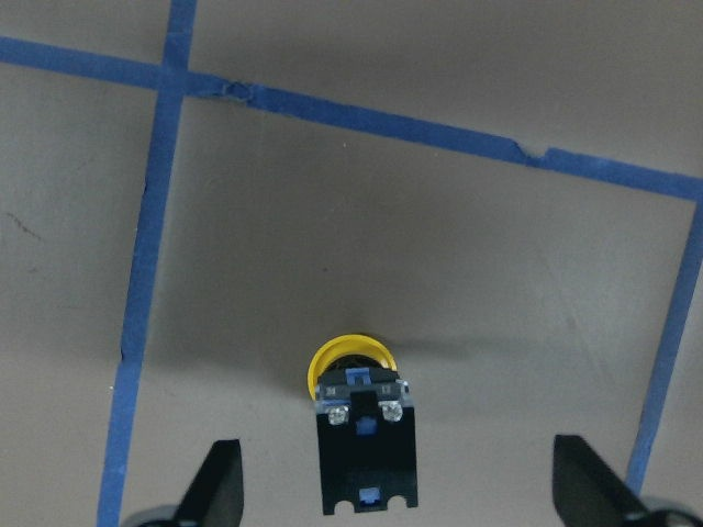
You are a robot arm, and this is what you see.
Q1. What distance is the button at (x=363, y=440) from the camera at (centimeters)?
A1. Depth: 15.4 centimeters.

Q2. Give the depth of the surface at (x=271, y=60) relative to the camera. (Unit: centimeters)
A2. 20.8 centimeters or so.

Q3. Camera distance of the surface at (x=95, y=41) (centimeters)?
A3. Somewhere near 20.2 centimeters.

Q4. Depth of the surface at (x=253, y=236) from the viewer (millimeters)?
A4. Approximately 216 millimeters.

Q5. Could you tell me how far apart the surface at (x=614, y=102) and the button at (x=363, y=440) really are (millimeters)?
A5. My estimate is 178 millimeters.

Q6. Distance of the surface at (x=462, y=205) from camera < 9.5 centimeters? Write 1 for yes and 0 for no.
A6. 0

